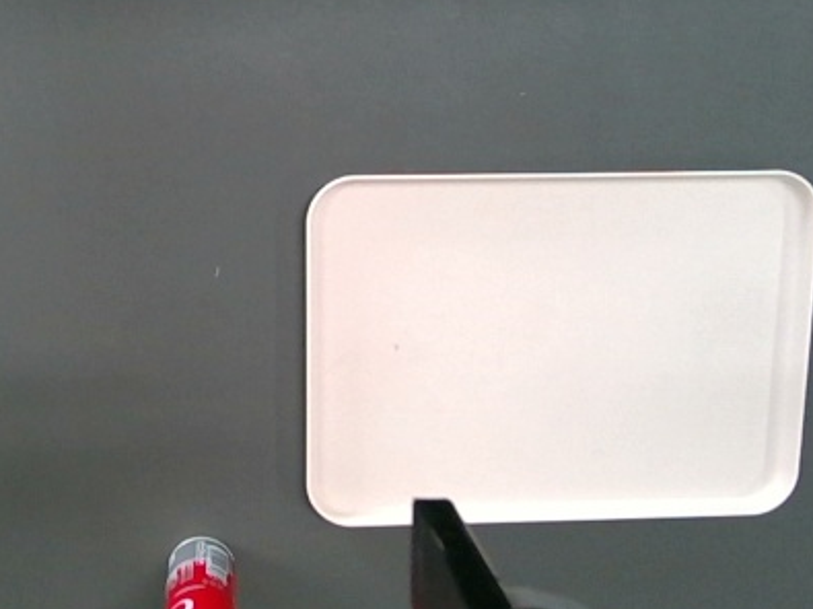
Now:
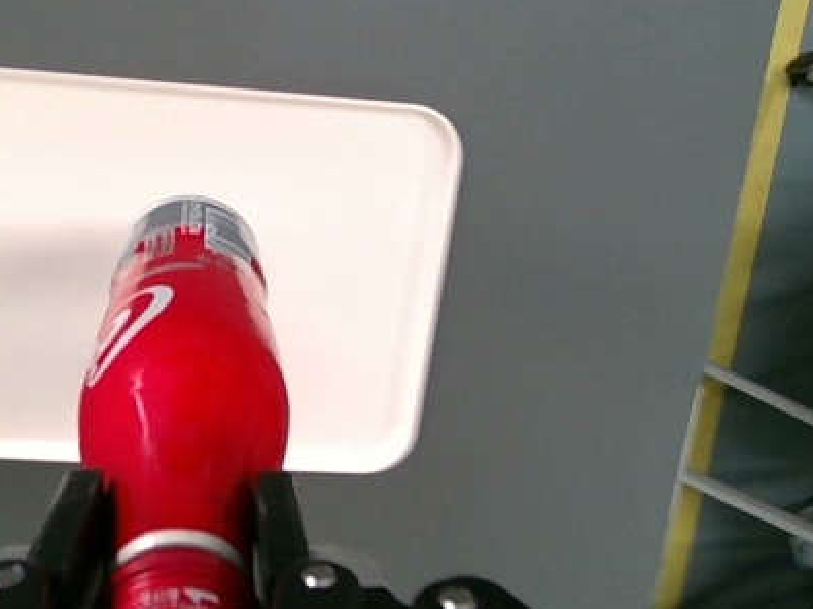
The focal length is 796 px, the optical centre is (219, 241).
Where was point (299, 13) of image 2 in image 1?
[665, 102]
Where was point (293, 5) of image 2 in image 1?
[659, 95]
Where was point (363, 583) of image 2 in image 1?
on the gripper
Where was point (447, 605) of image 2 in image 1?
on the gripper
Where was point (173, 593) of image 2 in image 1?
out of view
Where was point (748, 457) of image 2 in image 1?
out of view
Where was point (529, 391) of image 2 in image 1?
out of view
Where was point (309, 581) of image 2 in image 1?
on the gripper
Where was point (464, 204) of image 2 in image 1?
out of view
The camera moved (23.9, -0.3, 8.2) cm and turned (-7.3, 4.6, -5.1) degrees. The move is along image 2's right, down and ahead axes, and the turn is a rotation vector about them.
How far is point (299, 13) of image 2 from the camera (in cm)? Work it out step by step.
In image 1: (665, 102)
Lens distortion: small
With the camera's turn undone = (665, 102) rotated by (7.3, -4.6, 5.1) degrees = (610, 40)
Shift in x = 610 - 299 = 311 px
Pixels from centre = 610 - 219 = 391 px
Depth = (focal length * move right - pixels from centre * move ahead) / shift = (796 * 23.9 - 391 * 8.2) / 311 = (19024.4 - 3206.2) / 311 = 15818.2 / 311 = 50.9 cm
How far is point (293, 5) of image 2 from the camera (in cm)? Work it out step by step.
In image 1: (659, 95)
Lens distortion: small
With the camera's turn undone = (659, 95) rotated by (7.3, -4.6, 5.1) degrees = (605, 33)
Shift in x = 605 - 293 = 312 px
Pixels from centre = 605 - 219 = 386 px
Depth = (focal length * move right - pixels from centre * move ahead) / shift = (796 * 23.9 - 386 * 8.2) / 312 = (19024.4 - 3165.2) / 312 = 15859.2 / 312 = 50.8 cm
